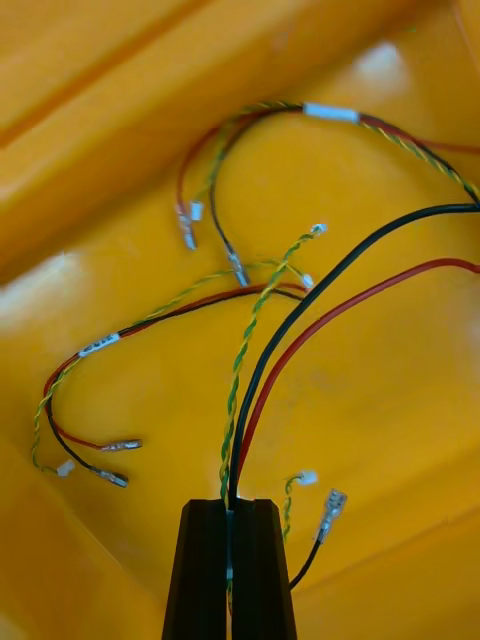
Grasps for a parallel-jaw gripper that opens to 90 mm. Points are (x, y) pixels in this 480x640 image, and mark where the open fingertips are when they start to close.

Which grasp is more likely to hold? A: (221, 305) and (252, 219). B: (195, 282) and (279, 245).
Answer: B

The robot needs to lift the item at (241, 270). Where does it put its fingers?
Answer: [[186, 274], [280, 234]]

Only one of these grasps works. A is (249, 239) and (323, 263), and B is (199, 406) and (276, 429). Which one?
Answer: B

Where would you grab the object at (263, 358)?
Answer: [[236, 408], [320, 263]]

